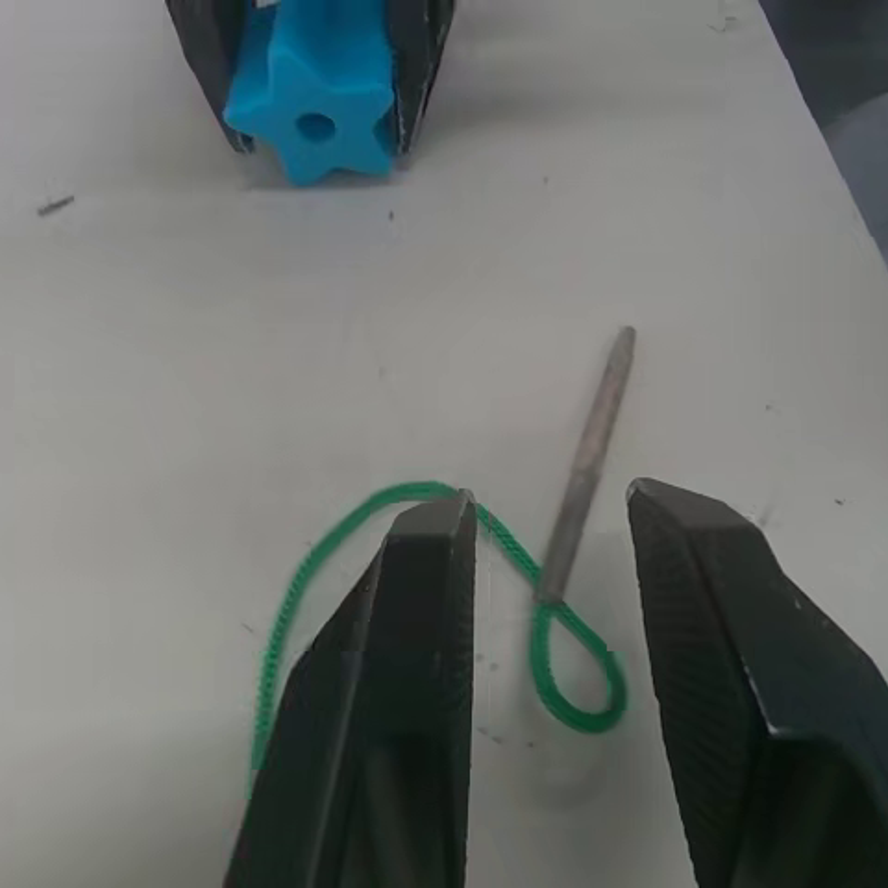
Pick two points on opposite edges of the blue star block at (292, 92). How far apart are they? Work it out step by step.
Physical size ≈ 3.1 cm
Opposite edges: (230, 92), (393, 92)
Size in the image = 393 - 230 = 163 px
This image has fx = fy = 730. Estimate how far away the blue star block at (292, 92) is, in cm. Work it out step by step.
Distance from the camera = focal length × physical size / size in the image = 730 × 3.1 / 163 = 13.9 cm
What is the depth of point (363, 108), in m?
0.135
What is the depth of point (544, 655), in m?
0.107
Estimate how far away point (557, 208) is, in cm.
14.8
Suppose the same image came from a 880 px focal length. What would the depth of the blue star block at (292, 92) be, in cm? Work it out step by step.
Distance from the camera = focal length × physical size / size in the image = 880 × 3.1 / 163 = 16.7 cm
